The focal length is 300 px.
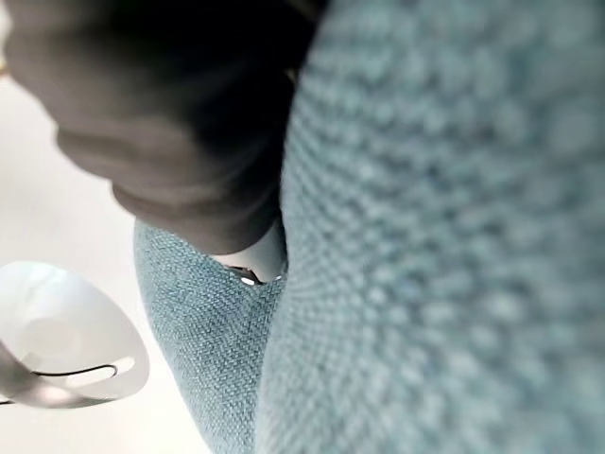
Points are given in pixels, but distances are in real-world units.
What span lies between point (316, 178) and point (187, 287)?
0.304 feet

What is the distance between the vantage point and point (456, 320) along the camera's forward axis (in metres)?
0.044

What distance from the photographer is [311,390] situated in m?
0.075

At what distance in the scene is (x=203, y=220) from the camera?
0.241 feet

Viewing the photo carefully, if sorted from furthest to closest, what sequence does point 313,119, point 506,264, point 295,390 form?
1. point 295,390
2. point 313,119
3. point 506,264

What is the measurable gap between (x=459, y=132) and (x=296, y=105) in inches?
1.38

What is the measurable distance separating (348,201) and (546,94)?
33mm

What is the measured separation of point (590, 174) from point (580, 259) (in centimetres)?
1.1

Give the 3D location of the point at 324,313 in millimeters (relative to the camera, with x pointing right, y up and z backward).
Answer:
(9, -17, -72)

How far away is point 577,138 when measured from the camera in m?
0.038

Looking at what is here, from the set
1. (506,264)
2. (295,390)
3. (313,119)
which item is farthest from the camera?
(295,390)

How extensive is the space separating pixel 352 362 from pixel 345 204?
0.033 meters

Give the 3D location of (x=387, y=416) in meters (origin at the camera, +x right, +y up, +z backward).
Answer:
(0.018, -0.032, -0.055)

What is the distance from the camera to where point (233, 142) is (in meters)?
0.058

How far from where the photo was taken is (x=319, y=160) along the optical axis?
0.063 metres

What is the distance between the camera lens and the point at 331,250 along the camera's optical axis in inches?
2.65

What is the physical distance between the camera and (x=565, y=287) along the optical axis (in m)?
0.036

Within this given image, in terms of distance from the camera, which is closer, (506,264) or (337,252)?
(506,264)

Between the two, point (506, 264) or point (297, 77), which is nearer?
point (506, 264)

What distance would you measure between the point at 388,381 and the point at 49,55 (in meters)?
0.073

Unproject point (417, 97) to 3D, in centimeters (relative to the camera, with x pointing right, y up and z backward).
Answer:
(2.0, 2.2, -4.6)

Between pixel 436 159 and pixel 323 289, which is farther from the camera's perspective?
pixel 323 289

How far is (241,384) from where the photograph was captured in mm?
122
